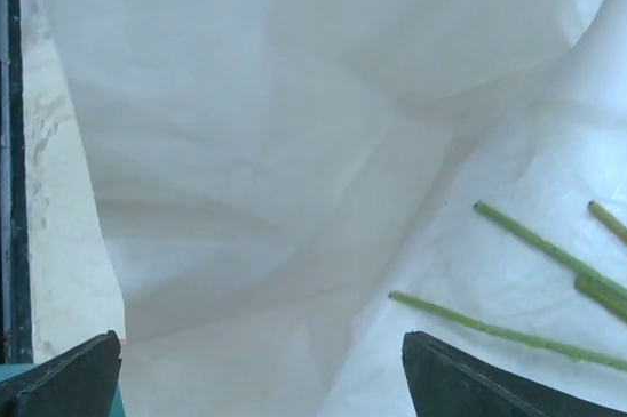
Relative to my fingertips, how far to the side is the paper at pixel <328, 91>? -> 4.2cm to the right.
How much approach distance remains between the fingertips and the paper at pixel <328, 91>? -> 19.4cm.
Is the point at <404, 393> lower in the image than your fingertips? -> Yes.
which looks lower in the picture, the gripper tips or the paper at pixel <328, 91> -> The gripper tips.
